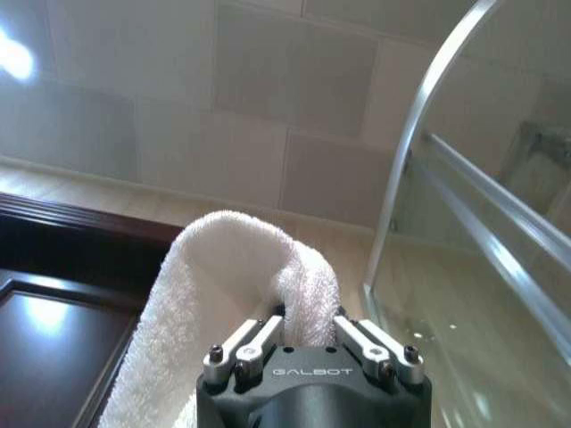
**Question:** How much further from the lens than the point at (419,280) is the point at (390,116)? Report lengths in millimeters. Use a full sentence.
**Answer:** The depth of the point at (390,116) exceeds that of the point at (419,280) by 380 millimeters.

**Question:** Now find how far the point at (455,120) is from the point at (419,280). Report lengths in millimeters. Use a full sentence.
**Answer:** The estimated distance from the point at (455,120) to the point at (419,280) is 607 millimeters.

**Question:** Can you estimate how far the point at (161,28) is from the point at (232,64)? Report lengths in millimeters. Use a full sentence.
**Answer:** Measured point to point, the point at (232,64) and the point at (161,28) are 264 millimeters apart.

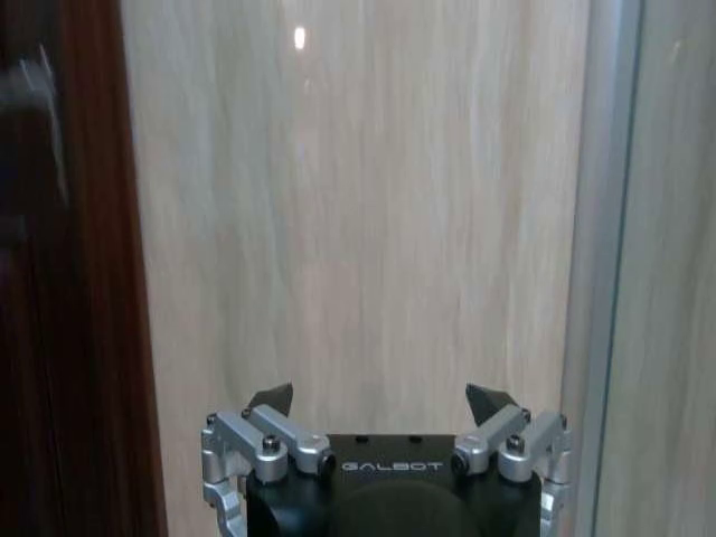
**Question:** Now find how far the point at (347,145) is from the point at (352,74). Report lengths in millimeters. Use a full sentence.
**Answer:** The estimated distance from the point at (347,145) to the point at (352,74) is 56 millimeters.

**Question:** Can you estimate how far the point at (368,271) is from the point at (396,262)? Report lengths in millimeters. Use a full sentence.
**Answer:** Measured point to point, the point at (396,262) and the point at (368,271) are 32 millimeters apart.

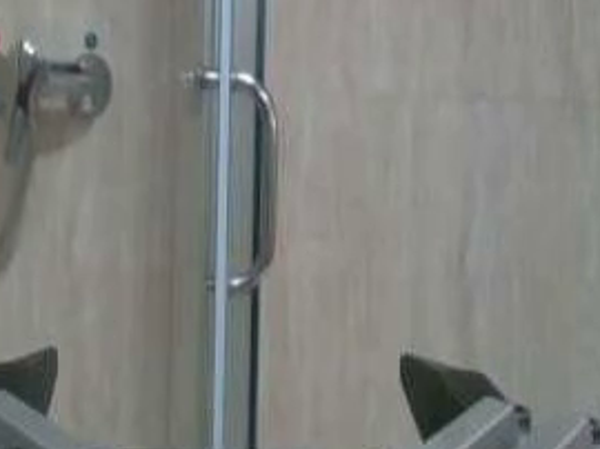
**Question:** Now find how far the point at (472,96) is from the point at (485,218). Report lengths in millimeters. Use a full sentence.
**Answer:** The estimated distance from the point at (472,96) to the point at (485,218) is 139 millimeters.

**Question:** Can you estimate how far the point at (574,307) is from the point at (72,283)? Report lengths in millimeters. Use a full sentence.
**Answer:** Measured point to point, the point at (72,283) and the point at (574,307) are 749 millimeters apart.

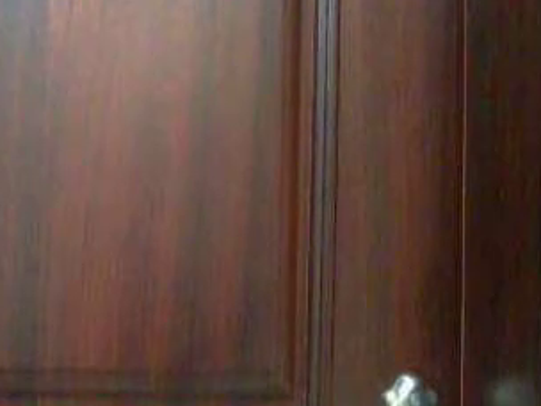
**Question:** Now find how far the door panel at (36,127) is from the point at (225,20). Report lengths in millimeters. Use a full sentence.
**Answer:** The estimated distance from the door panel at (36,127) to the point at (225,20) is 158 millimeters.

**Question:** Can you estimate how far the point at (376,333) is from the point at (390,84)? Report lengths in millimeters. Use a full sentence.
**Answer:** Measured point to point, the point at (390,84) and the point at (376,333) are 153 millimeters apart.

